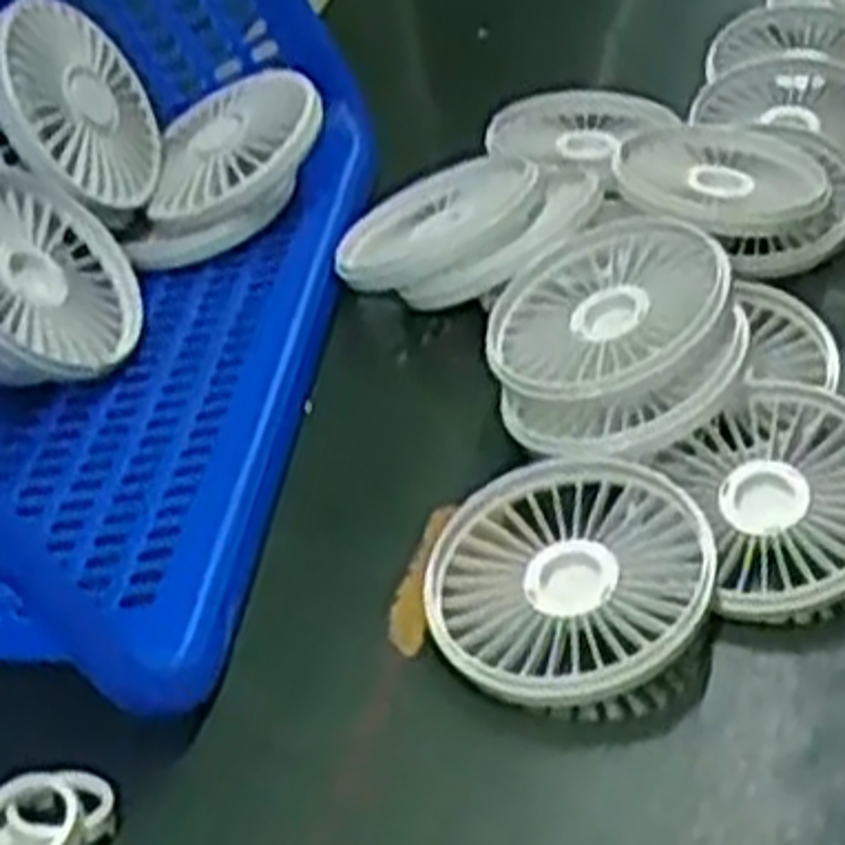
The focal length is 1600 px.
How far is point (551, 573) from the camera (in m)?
0.479
